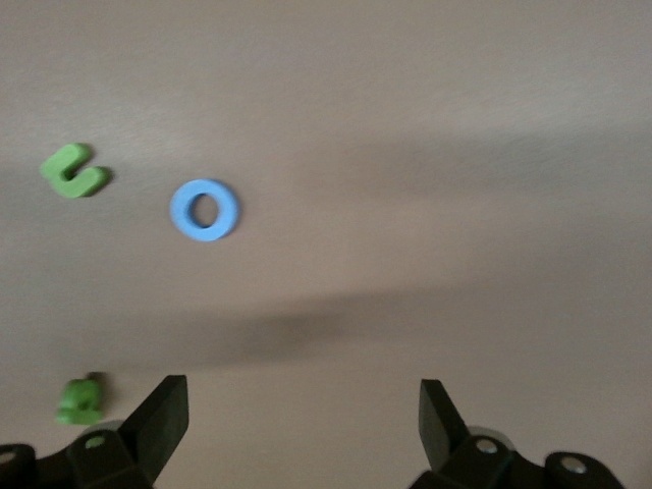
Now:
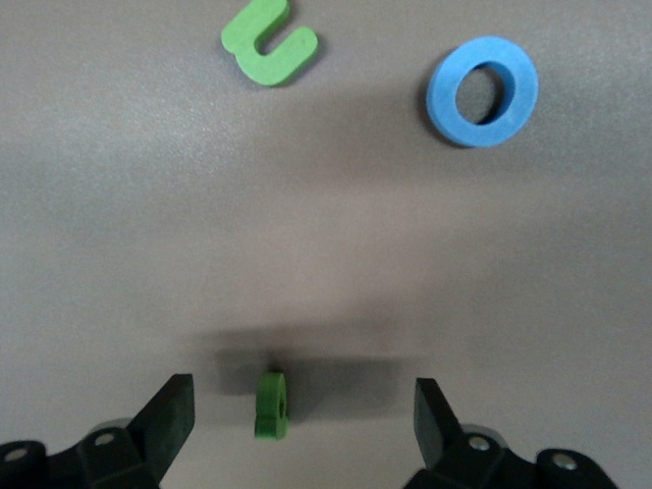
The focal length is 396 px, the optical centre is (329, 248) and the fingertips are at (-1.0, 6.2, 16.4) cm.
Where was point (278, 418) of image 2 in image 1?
[75, 410]
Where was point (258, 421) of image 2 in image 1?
[60, 412]
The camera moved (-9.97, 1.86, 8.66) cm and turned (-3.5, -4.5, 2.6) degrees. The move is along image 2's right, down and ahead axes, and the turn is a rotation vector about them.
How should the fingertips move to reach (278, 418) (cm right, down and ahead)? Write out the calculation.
Match in image 1: (75, 410)
Lens distortion: small
Corrected for the turn = (75, 410) rotated by (3.5, 4.5, -2.6) degrees = (128, 386)
Shift in x = 128 − 278 = -150 px
Pixels from centre = 128 − 329 = -201 px
Depth = (focal length × move right − pixels from centre × move ahead) ÷ shift = (396 × (-9.97) − (-201) × 8.66) ÷ (-150) = (-3948.12 − (-1740.66)) ÷ (-150) = -2207.46 ÷ (-150) = 14.7 cm
Right of the camera = (x − centre x) × depth ÷ focal length = (278 − 329) × 14.7 ÷ 396 = -1.9 cm
Down from the camera = (y − centre y) × depth ÷ focal length = (418 − 248) × 14.7 ÷ 396 = 6.3 cm
From the fingertips = (right, down, depth) − fingertips = (-1.9, 6.3, 14.7) − (-1.0, 6.2, 16.4) = (-0.9, 0.1, -1.7) cm
Would closing now pinch that exact spot? yes
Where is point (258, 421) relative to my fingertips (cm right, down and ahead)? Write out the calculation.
Match in image 1: (60, 412)
Lens distortion: small
Corrected for the turn = (60, 412) rotated by (3.5, 4.5, -2.6) degrees = (115, 388)
Shift in x = 115 − 258 = -143 px
Pixels from centre = 115 − 329 = -214 px
Depth = (focal length × move right − pixels from centre × move ahead) ÷ shift = (396 × (-9.97) − (-214) × 8.66) ÷ (-143) = (-3948.12 − (-1853.24)) ÷ (-143) = -2094.88 ÷ (-143) = 14.6 cm
Right of the camera = (x − centre x) × depth ÷ focal length = (258 − 329) × 14.6 ÷ 396 = -2.6 cm
Down from the camera = (y − centre y) × depth ÷ focal length = (421 − 248) × 14.6 ÷ 396 = 6.4 cm
From the fingertips = (right, down, depth) − fingertips = (-2.6, 6.4, 14.6) − (-1.0, 6.2, 16.4) = (-1.6, 0.2, -1.8) cm
Would closing now pinch that exact spot? yes
